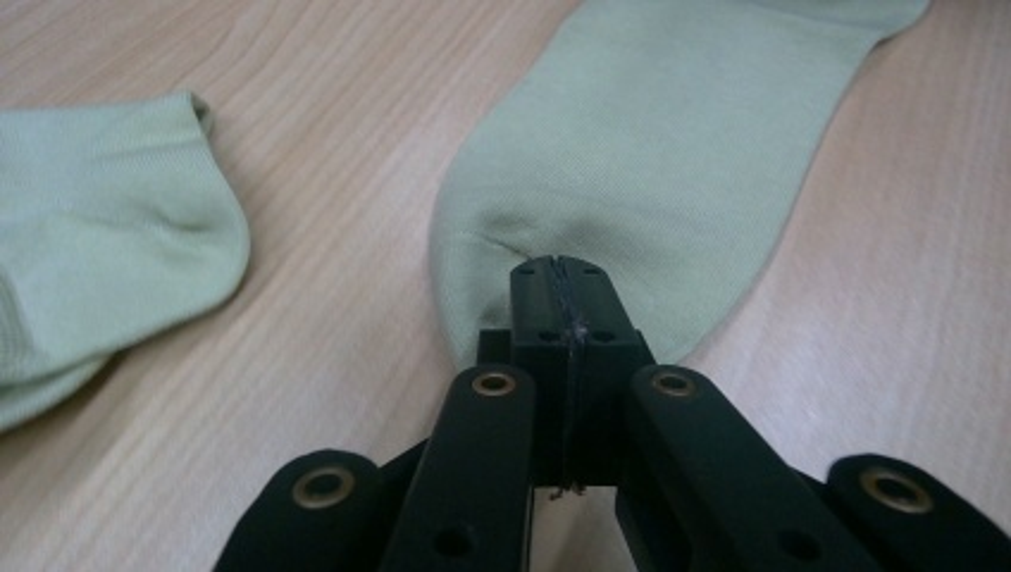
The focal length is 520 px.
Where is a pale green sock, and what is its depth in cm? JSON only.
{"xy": [630, 168], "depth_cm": 11.9}
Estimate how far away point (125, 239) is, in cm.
12.2
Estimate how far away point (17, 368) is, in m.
0.101
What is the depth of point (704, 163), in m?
0.120
